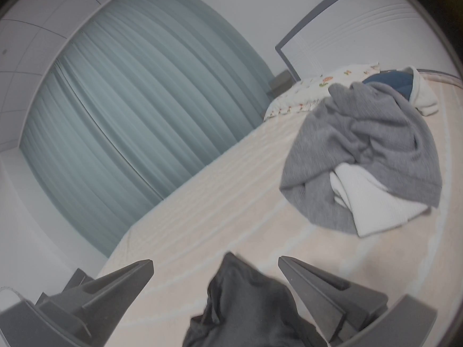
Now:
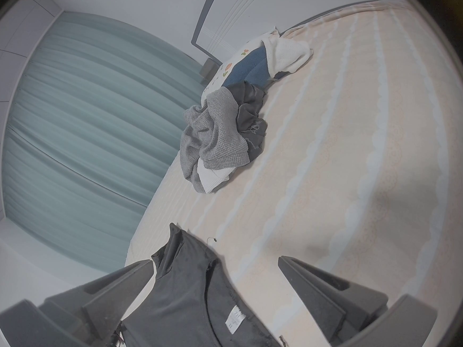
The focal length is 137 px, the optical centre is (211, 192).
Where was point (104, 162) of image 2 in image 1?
[137, 134]
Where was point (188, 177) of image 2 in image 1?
[288, 187]
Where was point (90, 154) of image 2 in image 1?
[126, 121]
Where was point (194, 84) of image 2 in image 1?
[260, 92]
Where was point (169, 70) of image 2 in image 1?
[240, 68]
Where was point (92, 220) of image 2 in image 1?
[100, 189]
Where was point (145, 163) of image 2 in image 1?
[180, 153]
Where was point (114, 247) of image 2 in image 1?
[111, 225]
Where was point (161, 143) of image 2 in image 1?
[205, 139]
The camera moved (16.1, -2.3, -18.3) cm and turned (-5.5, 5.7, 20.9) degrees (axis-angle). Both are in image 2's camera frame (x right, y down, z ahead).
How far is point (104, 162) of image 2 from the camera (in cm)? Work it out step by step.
Match in image 1: (137, 134)
Lens distortion: too large to triangulate
Estimated depth: about 124.0 cm
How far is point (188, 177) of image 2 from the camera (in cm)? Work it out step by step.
Match in image 1: (288, 187)
Lens distortion: too large to triangulate
Estimated depth: about 39.6 cm
